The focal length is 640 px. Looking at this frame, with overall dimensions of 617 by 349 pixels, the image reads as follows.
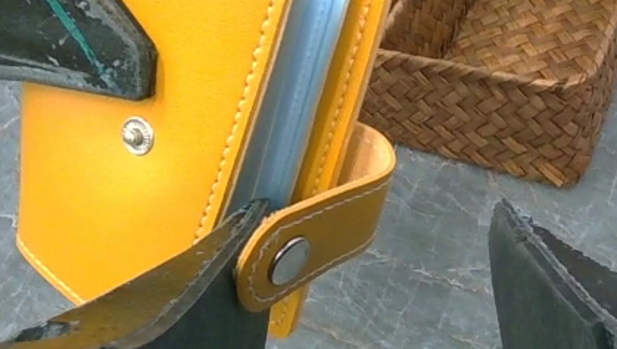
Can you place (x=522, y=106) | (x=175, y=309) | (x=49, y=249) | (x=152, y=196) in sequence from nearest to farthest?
(x=175, y=309) → (x=152, y=196) → (x=49, y=249) → (x=522, y=106)

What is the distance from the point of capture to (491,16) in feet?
1.359

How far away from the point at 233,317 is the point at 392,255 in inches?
9.09

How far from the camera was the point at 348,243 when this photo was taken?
0.454ft

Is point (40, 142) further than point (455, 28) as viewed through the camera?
No

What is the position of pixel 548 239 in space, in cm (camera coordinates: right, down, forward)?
(4.3, 1.2, 11.1)

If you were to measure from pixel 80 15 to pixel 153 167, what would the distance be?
0.036 m

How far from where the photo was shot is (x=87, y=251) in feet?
0.547

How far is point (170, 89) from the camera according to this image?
0.456ft

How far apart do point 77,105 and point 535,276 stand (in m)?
0.111

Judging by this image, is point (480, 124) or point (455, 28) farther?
point (455, 28)

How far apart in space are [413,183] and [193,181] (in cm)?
23.1

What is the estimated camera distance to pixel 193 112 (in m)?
0.137

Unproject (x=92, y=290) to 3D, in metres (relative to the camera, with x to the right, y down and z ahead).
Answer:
(-0.053, 0.029, 0.169)

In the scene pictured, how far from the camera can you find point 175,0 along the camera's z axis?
13.1 centimetres

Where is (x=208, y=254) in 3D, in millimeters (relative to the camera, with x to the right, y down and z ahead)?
(-16, 13, 109)

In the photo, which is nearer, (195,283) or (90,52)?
(195,283)

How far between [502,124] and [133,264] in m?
0.210

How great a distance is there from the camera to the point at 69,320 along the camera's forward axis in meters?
0.087

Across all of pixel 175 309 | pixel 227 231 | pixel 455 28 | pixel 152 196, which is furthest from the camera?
pixel 455 28

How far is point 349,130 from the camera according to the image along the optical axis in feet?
0.451

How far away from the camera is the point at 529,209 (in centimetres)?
32.7

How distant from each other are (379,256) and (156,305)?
0.837 feet
